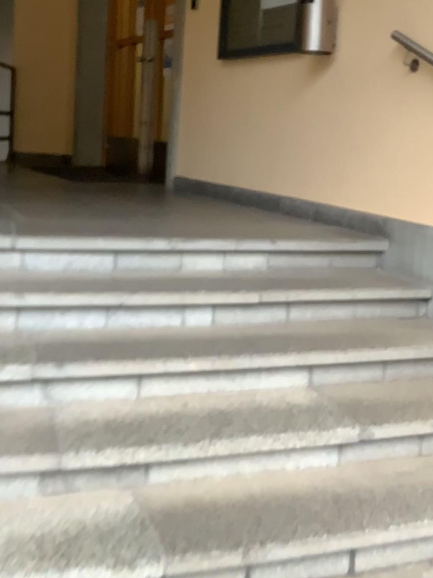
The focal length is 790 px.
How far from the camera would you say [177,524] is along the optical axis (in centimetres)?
211

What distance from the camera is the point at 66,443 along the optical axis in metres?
2.27

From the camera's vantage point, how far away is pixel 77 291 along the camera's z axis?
9.61 feet

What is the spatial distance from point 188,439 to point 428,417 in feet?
2.67

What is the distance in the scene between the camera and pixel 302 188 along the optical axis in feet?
13.5

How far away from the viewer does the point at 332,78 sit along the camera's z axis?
12.6 ft

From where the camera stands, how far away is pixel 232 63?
470 cm

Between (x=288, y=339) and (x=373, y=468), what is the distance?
613 millimetres

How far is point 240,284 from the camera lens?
3.16 m

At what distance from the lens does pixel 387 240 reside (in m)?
3.45

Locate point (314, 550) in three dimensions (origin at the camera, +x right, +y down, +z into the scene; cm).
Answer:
(25, 66, 208)

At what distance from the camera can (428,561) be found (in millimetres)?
2247

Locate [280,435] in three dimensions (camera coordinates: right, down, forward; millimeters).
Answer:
(196, 444, 2453)

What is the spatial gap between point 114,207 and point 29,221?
2.13 feet

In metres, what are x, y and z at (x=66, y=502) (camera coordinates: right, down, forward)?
(-0.39, 0.56, 2.18)
